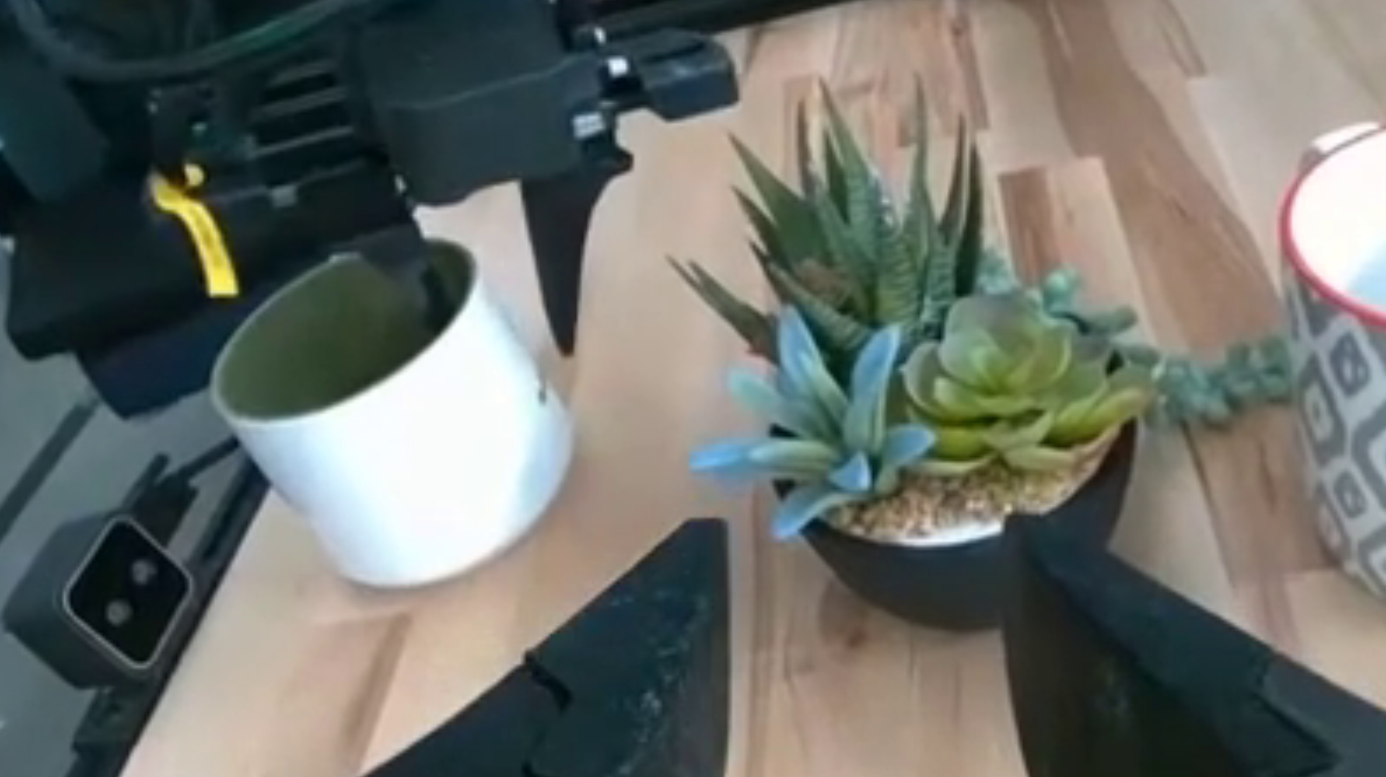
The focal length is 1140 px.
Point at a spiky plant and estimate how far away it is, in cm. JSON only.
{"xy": [866, 260], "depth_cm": 30.5}
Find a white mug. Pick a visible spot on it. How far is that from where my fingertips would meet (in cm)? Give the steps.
Where the fingertips would meet: pixel (875, 563), depth ≈ 10.9 cm
White mug: pixel (407, 435), depth ≈ 35.7 cm
Forward = object depth - fingertip depth = 35.7 - 10.9 = 24.8 cm
Right of the fingertips ≈ -12.3 cm
Down from the fingertips ≈ 0.2 cm
Total distance = sqrt(forward^2 + right^2 + down^2) = sqrt(24.8^2 + (-12.3)^2 + 0.2^2) = 27.7 cm
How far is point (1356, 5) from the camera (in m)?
0.520
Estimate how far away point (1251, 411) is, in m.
0.359
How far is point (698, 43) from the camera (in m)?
0.365
